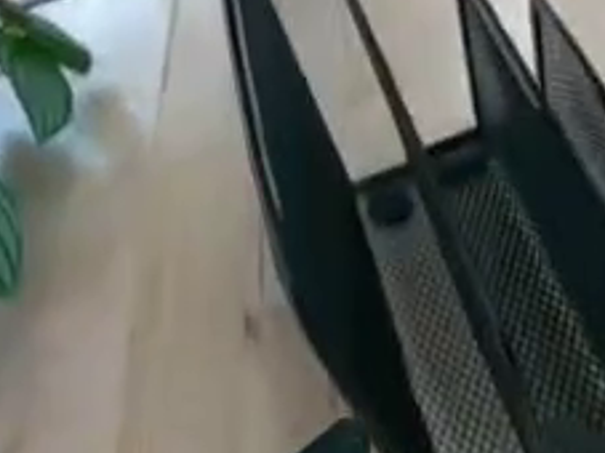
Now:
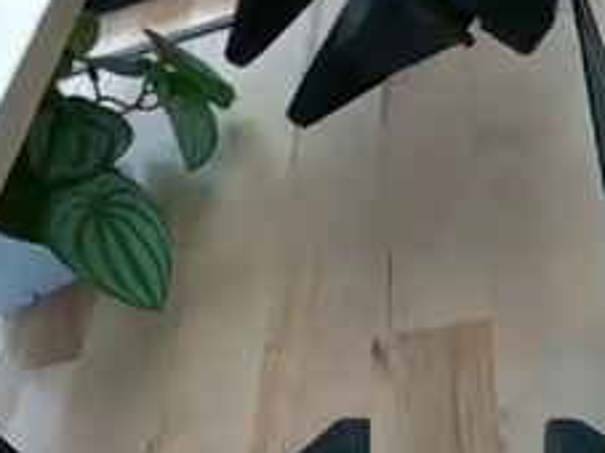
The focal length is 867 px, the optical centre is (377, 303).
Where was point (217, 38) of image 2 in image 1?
[76, 0]
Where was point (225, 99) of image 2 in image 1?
[81, 64]
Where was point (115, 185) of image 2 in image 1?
out of view
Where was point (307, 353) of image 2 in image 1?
[176, 332]
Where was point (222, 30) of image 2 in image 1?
out of view
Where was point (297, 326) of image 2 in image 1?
[164, 304]
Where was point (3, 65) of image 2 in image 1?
out of view
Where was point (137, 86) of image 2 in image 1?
out of view
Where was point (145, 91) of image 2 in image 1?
out of view
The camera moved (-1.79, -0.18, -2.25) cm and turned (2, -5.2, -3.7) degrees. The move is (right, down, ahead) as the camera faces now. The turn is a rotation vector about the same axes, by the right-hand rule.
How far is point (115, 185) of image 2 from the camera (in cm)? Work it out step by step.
Match in image 1: out of view, so can't triangulate
Depth by eye ≈ 35.6 cm
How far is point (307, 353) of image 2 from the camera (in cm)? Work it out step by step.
Match in image 1: (176, 332)
Lens distortion: small
Corrected for the turn = (176, 332) rotated by (-2, 5.2, 3.7) degrees = (255, 351)
Parallax in x = 255 - 307 = -52 px
Pixels from centre = 255 - 377 = -122 px
Depth = (focal length × move right - pixels from centre × move ahead) / parallax = (867 × (-1.79) - (-122) × (-2.25)) / (-52) = (-1551.93 - 274.5) / (-52) = -1826.43 / (-52) = 35.1 cm
